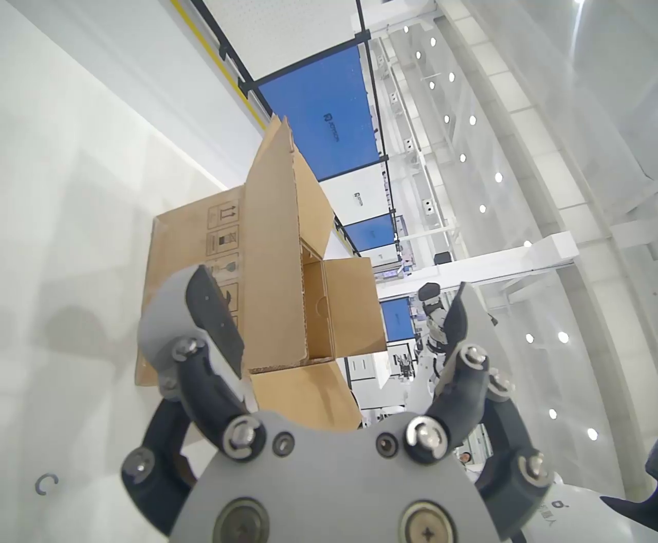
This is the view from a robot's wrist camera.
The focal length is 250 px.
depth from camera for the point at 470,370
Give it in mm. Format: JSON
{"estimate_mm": 76}
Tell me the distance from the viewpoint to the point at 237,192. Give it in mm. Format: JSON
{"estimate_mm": 317}
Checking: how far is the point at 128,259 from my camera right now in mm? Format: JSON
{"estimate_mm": 308}
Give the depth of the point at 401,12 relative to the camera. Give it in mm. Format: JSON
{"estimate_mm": 5285}
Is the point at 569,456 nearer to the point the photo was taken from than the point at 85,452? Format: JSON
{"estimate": false}
